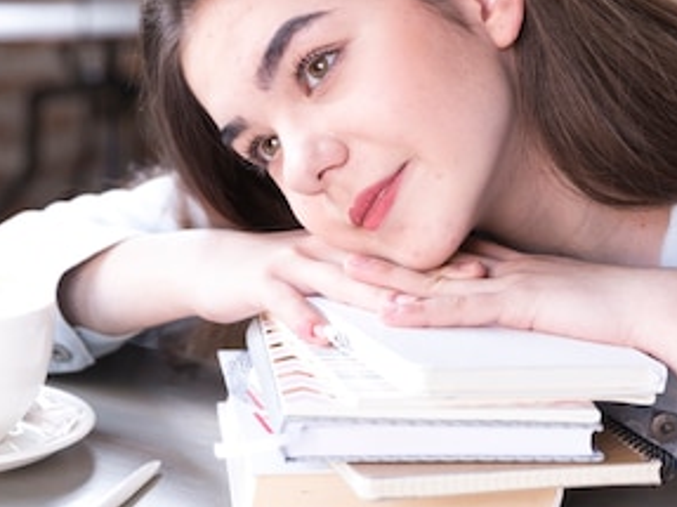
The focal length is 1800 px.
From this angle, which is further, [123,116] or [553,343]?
[123,116]

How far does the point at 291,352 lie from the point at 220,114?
0.58ft

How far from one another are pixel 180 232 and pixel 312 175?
0.69ft

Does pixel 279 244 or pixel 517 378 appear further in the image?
pixel 279 244

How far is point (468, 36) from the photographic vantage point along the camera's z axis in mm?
1128

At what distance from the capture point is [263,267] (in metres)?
1.13

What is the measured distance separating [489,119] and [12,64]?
329cm

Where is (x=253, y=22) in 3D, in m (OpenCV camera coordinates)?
(-0.05, -0.14, 1.08)

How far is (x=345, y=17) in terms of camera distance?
1.07 metres

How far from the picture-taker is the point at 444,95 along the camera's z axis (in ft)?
3.56

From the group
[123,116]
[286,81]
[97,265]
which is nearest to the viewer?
[286,81]

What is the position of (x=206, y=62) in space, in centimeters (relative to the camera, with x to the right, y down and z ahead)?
(-8, -12, 111)

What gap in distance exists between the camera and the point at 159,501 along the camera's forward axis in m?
0.96

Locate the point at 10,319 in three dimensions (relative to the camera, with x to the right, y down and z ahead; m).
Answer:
(-0.18, 0.04, 0.98)

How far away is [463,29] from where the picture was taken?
44.4 inches

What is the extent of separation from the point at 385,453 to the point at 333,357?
0.10 m

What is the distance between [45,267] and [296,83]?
292mm

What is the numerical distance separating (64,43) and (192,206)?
2079 millimetres

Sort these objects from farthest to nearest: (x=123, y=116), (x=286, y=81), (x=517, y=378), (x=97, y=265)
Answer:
(x=123, y=116) → (x=97, y=265) → (x=286, y=81) → (x=517, y=378)

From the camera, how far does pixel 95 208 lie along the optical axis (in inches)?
54.5

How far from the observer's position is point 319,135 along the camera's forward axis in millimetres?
1060

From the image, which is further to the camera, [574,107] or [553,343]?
[574,107]

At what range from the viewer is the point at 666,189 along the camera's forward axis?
3.80 feet
